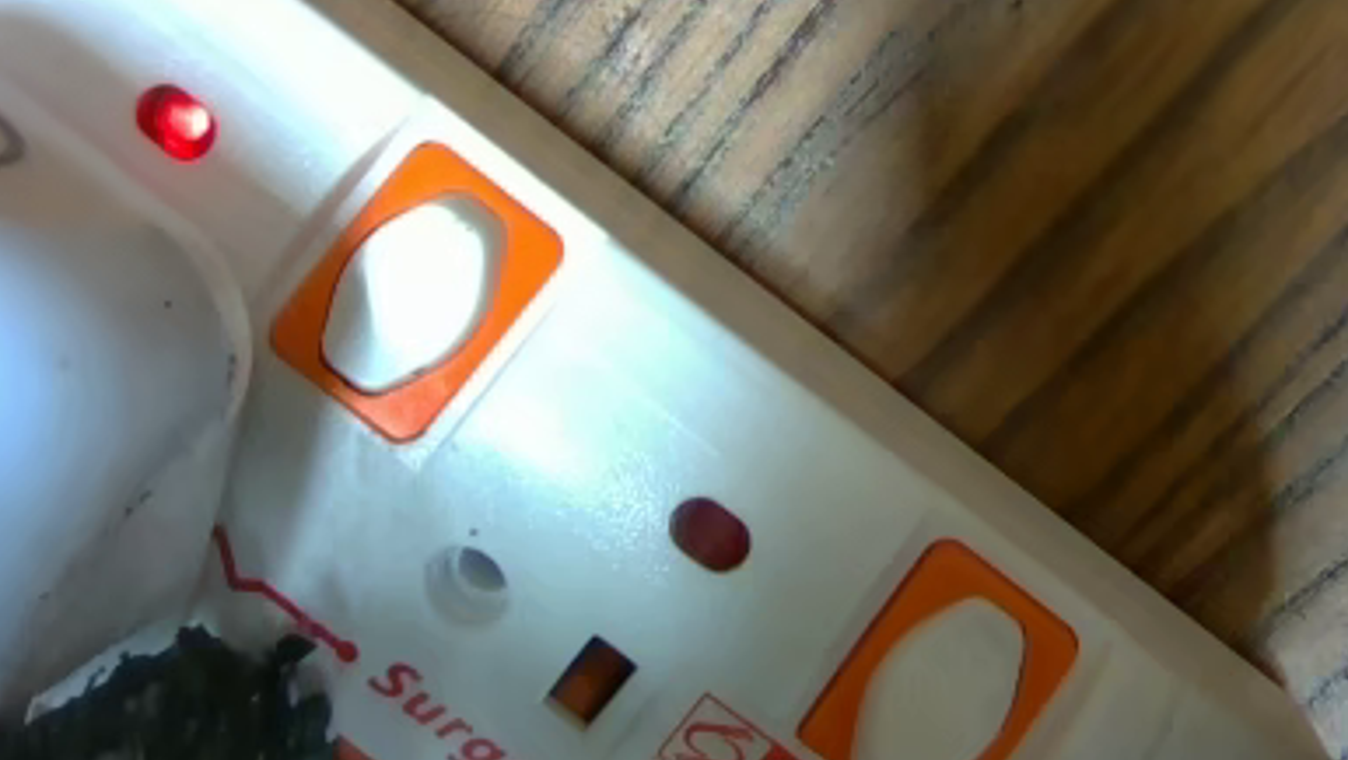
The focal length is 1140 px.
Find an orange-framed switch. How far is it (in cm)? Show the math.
Location: (957, 593)
Opposite edges: (865, 630), (1018, 741)
Size in the image = sqrt((1018 - 865)^2 + (741 - 630)^2) = 189 px
Real size: about 1.6 cm
Distance = focal length * real size / size in the image = 1140 * 1.6 / 189 = 9.7 cm
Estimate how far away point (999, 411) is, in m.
0.114
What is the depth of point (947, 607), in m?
0.095
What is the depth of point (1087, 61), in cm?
10.7
